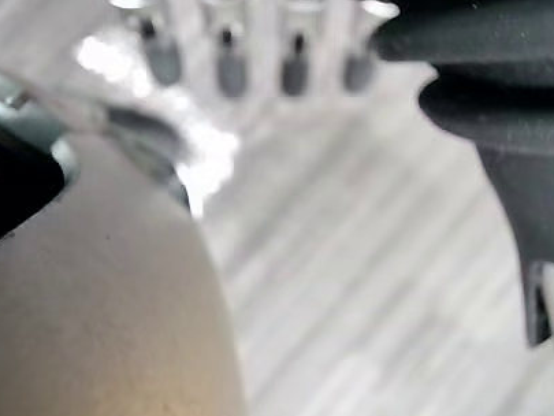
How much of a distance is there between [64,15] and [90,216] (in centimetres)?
45.6

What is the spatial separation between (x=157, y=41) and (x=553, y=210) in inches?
5.63

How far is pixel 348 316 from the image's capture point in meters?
0.711

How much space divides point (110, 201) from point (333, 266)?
21.67 inches

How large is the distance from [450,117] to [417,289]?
0.716 metres

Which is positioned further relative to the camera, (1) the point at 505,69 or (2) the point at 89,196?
(2) the point at 89,196

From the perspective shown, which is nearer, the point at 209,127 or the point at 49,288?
the point at 49,288

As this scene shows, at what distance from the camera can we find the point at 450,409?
0.845m

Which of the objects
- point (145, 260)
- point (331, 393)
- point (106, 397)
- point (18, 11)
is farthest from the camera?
point (331, 393)

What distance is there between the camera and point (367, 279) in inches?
27.61

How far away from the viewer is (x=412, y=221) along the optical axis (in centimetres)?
69.4

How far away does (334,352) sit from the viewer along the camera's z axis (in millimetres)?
723

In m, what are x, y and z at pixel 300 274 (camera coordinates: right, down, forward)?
(0.036, 0.103, 0.661)

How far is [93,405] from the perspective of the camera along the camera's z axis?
0.086 meters

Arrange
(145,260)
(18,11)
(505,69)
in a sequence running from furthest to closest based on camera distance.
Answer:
(18,11) > (145,260) > (505,69)

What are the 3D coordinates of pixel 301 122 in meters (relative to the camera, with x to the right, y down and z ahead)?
(0.036, -0.124, 0.592)

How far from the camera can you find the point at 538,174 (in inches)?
2.55

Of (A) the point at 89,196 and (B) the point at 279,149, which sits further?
(B) the point at 279,149

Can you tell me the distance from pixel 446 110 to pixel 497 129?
0.010m

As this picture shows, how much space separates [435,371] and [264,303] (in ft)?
1.217

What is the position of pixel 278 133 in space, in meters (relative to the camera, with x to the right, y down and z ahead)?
(0.002, -0.107, 0.586)

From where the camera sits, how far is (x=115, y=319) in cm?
10.7

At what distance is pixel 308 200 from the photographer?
0.630m
